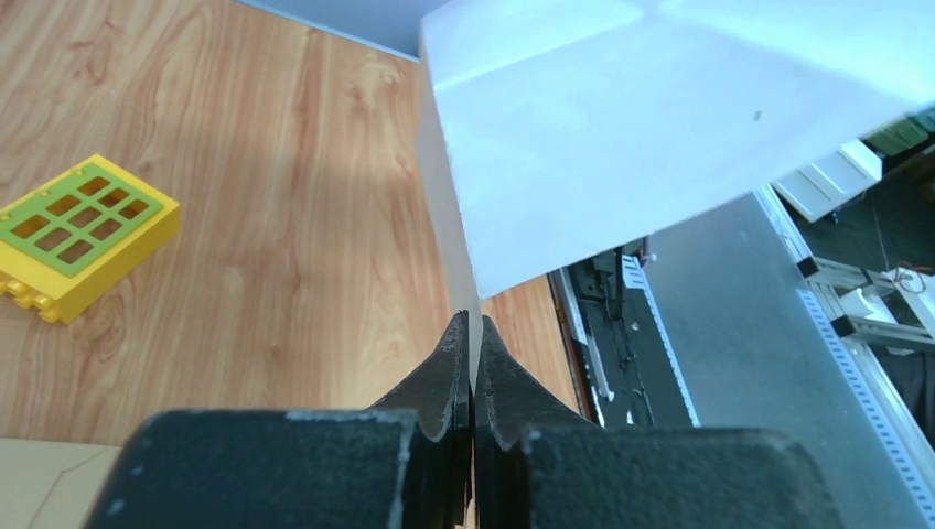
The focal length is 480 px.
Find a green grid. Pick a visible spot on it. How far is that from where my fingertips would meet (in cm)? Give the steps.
Where the fingertips would meet: at (471, 324), depth ≈ 14.9 cm
Green grid: at (33, 208), depth ≈ 28.7 cm
Forward = object depth − fingertip depth = 28.7 − 14.9 = 13.8 cm
Right of the fingertips ≈ -26.8 cm
Down from the fingertips ≈ -5.4 cm
Total distance = √(forward² + right² + down²) = √(13.8² + (-26.8)² + (-5.4)²) = 30.6 cm
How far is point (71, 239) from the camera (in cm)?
28.7
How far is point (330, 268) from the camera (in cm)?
39.6
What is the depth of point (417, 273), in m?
0.433
